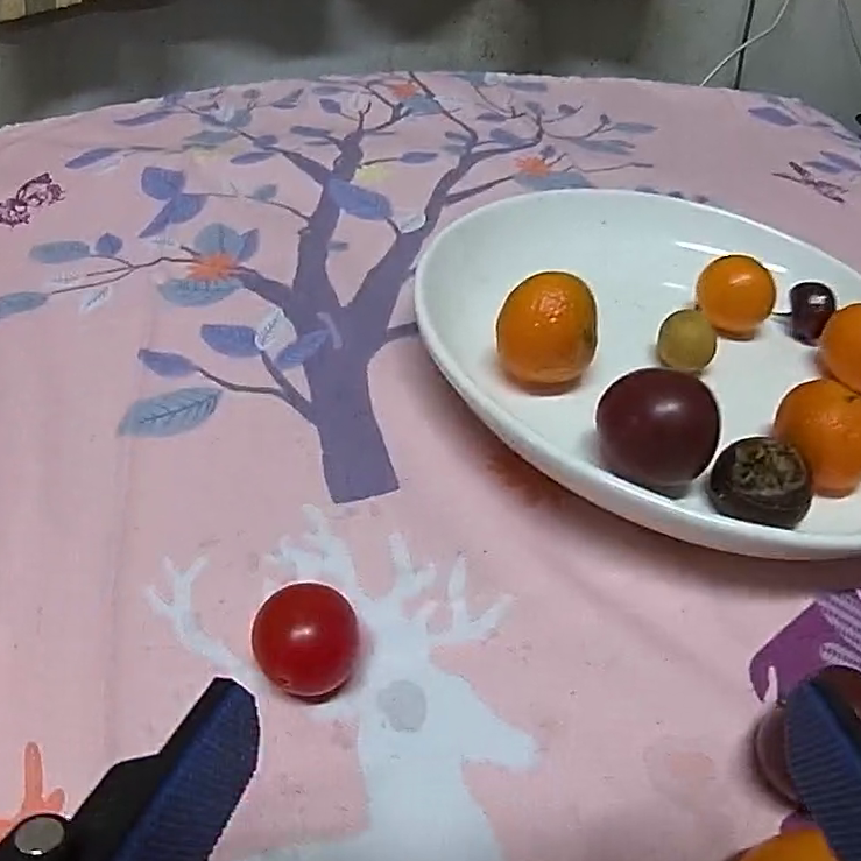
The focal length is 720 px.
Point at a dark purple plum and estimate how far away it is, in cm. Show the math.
Pixel: (657, 427)
Opposite edges: (598, 405), (716, 448)
Apparent size = √((716 − 598)² + (448 − 405)²) = 126 px
Actual size ≈ 4.1 cm
Depth = focal length × actual size / apparent size = 720 × 4.1 / 126 = 23.4 cm
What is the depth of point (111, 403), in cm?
25.0
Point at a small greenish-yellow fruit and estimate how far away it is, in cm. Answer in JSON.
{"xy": [686, 339], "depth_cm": 29.7}
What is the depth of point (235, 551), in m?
0.214
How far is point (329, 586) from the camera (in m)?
0.191
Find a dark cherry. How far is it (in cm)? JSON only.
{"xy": [811, 310], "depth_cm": 33.5}
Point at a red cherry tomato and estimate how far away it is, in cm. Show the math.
Pixel: (304, 640)
Opposite edges: (275, 592), (340, 689)
Apparent size = √((340 − 275)² + (689 − 592)²) = 117 px
Actual size ≈ 3.1 cm
Depth = focal length × actual size / apparent size = 720 × 3.1 / 117 = 19.1 cm
